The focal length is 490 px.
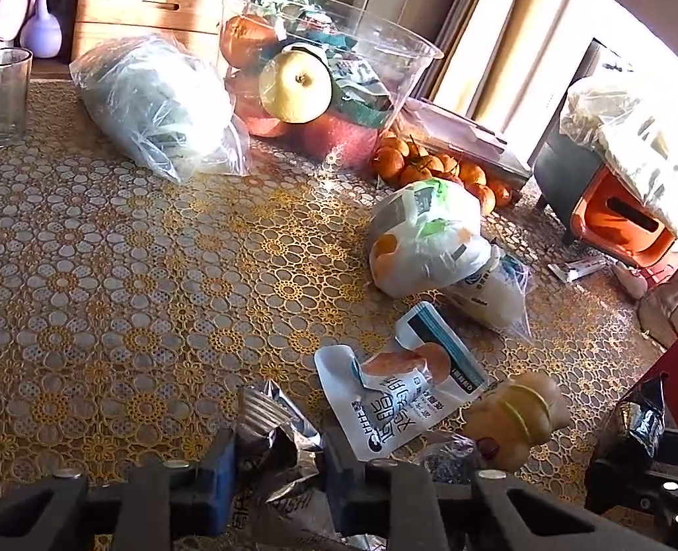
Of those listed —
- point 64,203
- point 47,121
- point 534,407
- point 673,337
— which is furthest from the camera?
point 673,337

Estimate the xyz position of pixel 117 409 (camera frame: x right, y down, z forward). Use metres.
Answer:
(-0.109, 0.065, 0.221)

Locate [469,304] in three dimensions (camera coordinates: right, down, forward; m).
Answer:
(0.097, 0.020, 0.359)

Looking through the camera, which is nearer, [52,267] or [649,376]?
[52,267]

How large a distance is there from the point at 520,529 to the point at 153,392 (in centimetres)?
21.0

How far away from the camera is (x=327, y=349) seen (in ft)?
0.912

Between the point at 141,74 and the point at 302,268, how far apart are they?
0.207 meters

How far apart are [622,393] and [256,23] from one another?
0.497m

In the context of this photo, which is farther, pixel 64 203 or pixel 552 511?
pixel 64 203

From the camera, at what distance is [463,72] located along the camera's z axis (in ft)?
4.812

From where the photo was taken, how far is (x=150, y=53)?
0.379 meters

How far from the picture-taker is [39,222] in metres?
0.298

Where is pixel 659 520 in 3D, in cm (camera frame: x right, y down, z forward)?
(12.9, 9.0, 14.6)

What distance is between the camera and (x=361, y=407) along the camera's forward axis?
0.261 meters

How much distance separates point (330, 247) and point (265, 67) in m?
0.184

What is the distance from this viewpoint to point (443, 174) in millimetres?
522

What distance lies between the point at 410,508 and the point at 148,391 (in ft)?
0.630

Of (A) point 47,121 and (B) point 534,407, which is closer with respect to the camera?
(B) point 534,407

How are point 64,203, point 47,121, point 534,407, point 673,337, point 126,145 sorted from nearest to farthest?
point 534,407 → point 64,203 → point 126,145 → point 47,121 → point 673,337

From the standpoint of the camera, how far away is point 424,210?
35.9 cm

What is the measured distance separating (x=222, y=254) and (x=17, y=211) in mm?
155

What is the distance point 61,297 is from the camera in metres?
0.259

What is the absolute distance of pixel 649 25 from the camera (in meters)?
1.553
